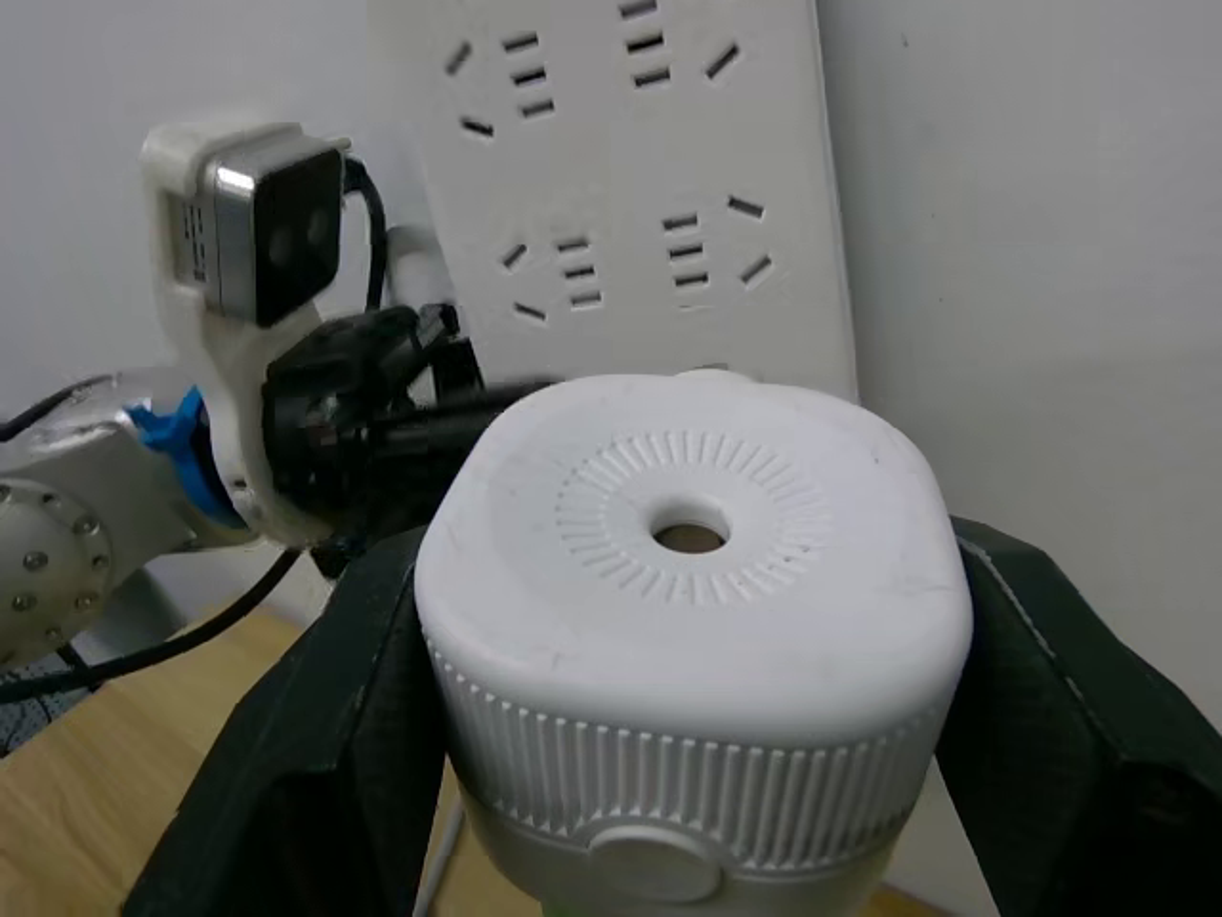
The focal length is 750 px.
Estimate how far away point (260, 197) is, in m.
0.16
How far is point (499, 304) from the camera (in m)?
0.18
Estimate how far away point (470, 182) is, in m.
0.17
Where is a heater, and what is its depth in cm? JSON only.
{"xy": [690, 575], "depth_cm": 7.3}
